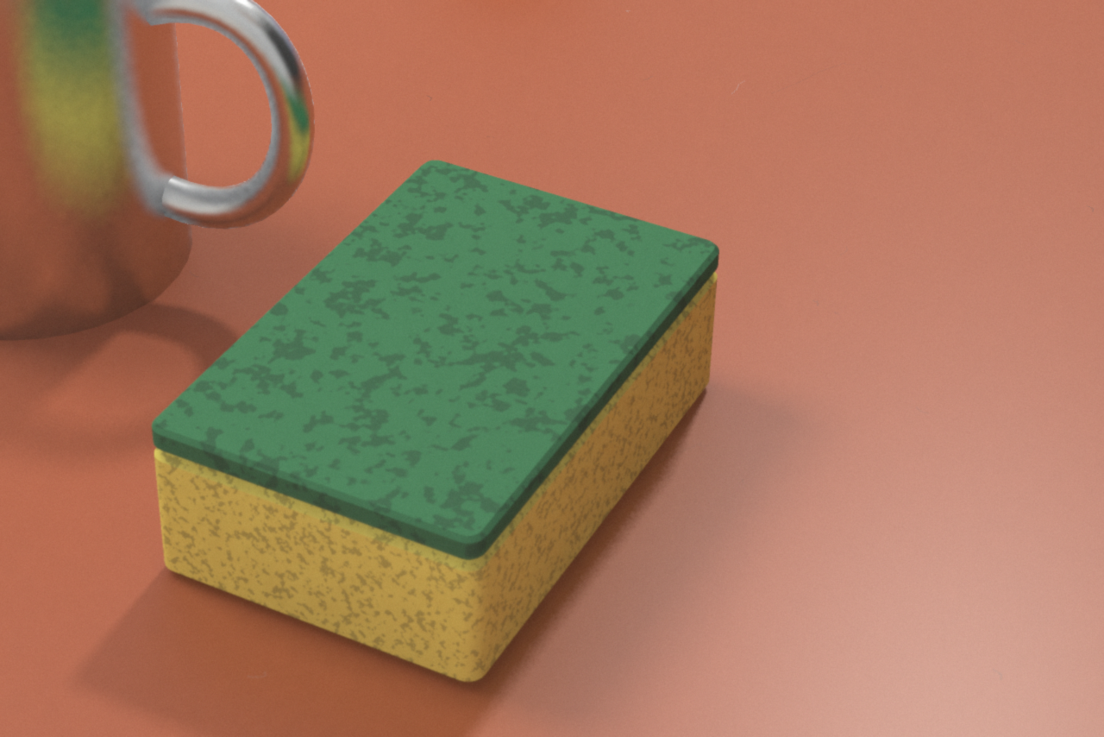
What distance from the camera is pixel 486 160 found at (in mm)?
635

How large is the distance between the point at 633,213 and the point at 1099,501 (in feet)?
0.48

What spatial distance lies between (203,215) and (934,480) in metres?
0.18

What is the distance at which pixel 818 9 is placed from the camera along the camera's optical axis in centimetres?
70.4

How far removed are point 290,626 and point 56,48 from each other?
137 mm

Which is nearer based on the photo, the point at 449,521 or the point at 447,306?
the point at 449,521

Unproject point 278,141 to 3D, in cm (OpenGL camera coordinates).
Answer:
(-6.2, 5.1, -55.3)

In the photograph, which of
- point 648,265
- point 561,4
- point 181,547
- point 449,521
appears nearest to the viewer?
point 449,521

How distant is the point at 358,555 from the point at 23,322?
0.438 feet

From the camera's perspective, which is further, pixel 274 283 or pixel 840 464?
pixel 274 283

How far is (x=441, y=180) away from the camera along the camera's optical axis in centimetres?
55.6

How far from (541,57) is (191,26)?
9.9 centimetres

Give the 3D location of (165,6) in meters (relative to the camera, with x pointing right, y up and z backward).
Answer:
(-0.085, 0.080, -0.540)

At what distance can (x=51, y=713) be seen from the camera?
47.3 centimetres

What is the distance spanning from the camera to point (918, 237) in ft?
2.01

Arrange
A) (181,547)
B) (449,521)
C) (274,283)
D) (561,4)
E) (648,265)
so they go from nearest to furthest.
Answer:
(449,521), (181,547), (648,265), (274,283), (561,4)

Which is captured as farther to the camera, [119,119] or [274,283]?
[274,283]

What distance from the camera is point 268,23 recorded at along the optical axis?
0.54m

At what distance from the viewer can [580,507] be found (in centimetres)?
50.3

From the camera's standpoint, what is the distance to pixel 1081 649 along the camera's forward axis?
493 mm

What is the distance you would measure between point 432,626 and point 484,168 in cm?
18.8

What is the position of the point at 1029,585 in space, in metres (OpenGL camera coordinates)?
(0.099, -0.045, -0.508)

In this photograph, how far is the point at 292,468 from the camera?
473 mm
